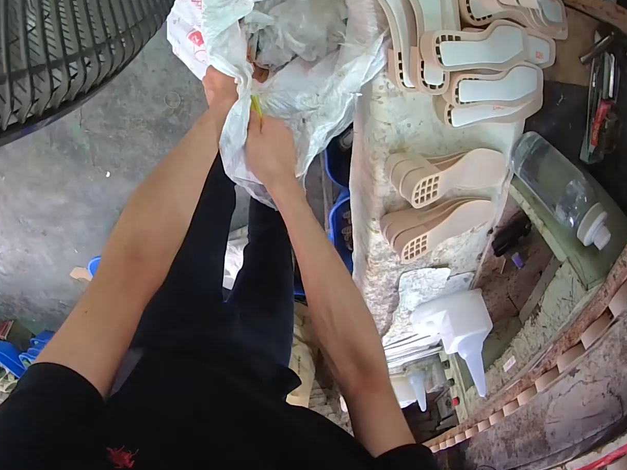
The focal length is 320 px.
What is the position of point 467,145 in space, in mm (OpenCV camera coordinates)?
(278, -147, 494)

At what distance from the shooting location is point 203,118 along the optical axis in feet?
1.29

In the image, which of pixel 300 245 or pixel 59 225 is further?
pixel 59 225

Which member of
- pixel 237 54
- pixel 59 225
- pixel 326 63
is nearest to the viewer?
pixel 237 54

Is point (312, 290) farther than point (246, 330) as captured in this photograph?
No

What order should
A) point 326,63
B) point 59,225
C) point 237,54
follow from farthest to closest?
point 59,225, point 326,63, point 237,54

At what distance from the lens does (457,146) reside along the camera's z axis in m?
0.49

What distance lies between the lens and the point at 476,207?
1.888ft

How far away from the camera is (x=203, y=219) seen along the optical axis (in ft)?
2.01

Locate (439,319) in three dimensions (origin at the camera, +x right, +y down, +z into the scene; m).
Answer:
(0.332, 0.209, 0.754)

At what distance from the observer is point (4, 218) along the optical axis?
114.7 centimetres

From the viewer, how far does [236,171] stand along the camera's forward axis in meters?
0.43

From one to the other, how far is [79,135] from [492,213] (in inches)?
56.70

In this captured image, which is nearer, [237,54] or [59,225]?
[237,54]

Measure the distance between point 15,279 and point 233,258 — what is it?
171.4 centimetres

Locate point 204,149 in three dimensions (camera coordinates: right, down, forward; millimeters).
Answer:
(-140, -113, 389)

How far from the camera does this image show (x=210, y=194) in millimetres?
637

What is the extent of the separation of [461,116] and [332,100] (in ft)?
0.66

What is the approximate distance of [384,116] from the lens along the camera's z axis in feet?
1.46

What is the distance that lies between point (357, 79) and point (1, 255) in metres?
2.29

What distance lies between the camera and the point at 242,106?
1.287 ft

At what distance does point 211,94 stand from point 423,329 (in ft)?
2.43

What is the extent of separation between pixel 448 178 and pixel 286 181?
0.26 meters
